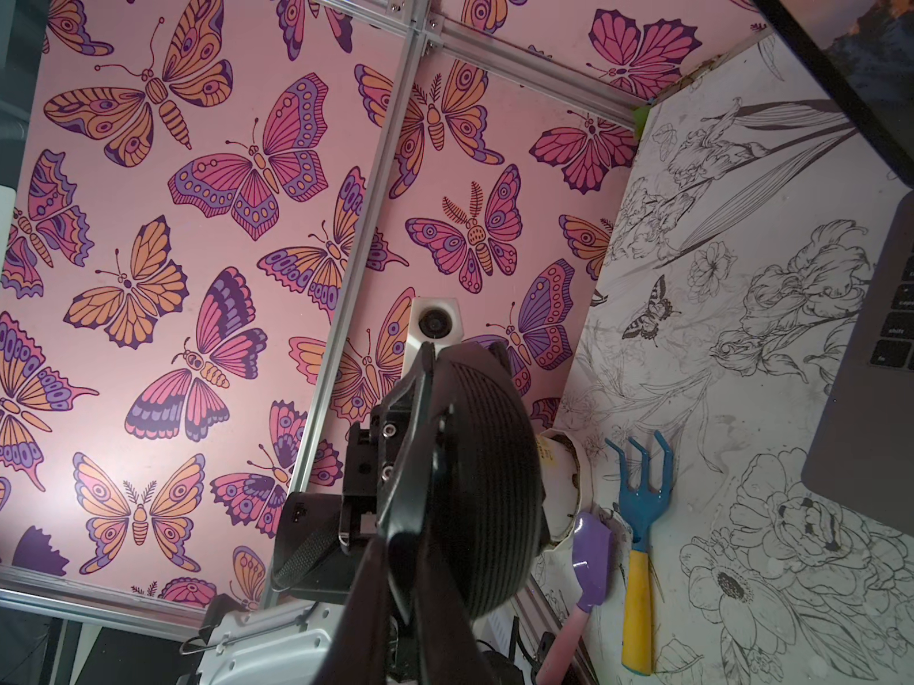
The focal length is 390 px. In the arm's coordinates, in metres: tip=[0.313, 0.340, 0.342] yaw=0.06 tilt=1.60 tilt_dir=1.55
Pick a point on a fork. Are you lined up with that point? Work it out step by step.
Fork: pixel (643, 505)
Going straight down, the gripper lands at: (493, 583)
Gap right in the image ≈ -0.142 m, after correcting for the viewing angle (in raw pixels, the point is right of the landing spot)
Gap up in the image ≈ 0.266 m
Image right, in the arm's axes = (cos(yaw), sin(yaw)) = (cos(0.06), sin(0.06)) = (0.998, 0.060)
Image up, in the arm's axes = (-sin(yaw), cos(yaw)) = (-0.060, 0.998)
Move = gap right × image right + gap up × image up = -0.142 × (0.998, 0.060) + 0.266 × (-0.060, 0.998) = (-0.158, 0.257) m
New position = tip + move = (0.313, 0.340) + (-0.158, 0.257) = (0.155, 0.597) m
Length of the move = √((-0.158)² + 0.257²) = 0.302 m
Lined up (within 0.02 m)? 0.302 ≥ 0.02, so no
